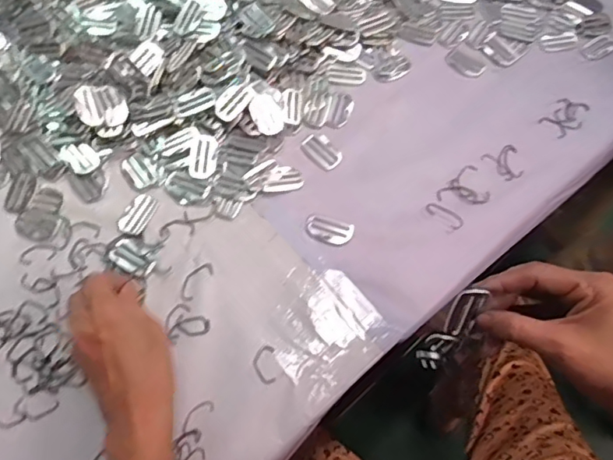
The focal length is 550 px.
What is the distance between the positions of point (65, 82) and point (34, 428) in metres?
0.36

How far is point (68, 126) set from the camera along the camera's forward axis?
592mm

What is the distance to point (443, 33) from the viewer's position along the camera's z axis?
661mm

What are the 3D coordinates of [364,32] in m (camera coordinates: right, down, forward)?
(0.070, -0.235, 0.648)

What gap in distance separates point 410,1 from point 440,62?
0.10 m

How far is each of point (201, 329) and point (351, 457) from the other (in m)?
0.24

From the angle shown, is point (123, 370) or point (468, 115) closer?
point (123, 370)

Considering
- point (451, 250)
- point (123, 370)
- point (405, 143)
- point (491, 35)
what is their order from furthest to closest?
point (491, 35)
point (405, 143)
point (451, 250)
point (123, 370)

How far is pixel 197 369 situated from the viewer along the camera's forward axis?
19.81 inches

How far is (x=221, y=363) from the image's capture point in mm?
505

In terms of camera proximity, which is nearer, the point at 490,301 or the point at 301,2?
the point at 490,301

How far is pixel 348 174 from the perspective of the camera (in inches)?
23.07

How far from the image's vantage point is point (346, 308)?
52.5 cm

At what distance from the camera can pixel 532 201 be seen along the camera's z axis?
57.3 cm

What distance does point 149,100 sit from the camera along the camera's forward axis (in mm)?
598

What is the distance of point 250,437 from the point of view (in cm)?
48.3

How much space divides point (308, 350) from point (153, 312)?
0.495 ft

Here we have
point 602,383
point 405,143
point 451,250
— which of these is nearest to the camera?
point 602,383

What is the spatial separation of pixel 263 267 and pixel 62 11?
40.0 cm

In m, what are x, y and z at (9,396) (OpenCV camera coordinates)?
(-0.263, 0.148, 0.497)

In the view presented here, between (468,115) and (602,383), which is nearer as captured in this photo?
(602,383)

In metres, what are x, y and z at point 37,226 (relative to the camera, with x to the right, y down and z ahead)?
(-0.273, -0.004, 0.567)

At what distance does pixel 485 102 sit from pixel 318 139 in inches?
7.94
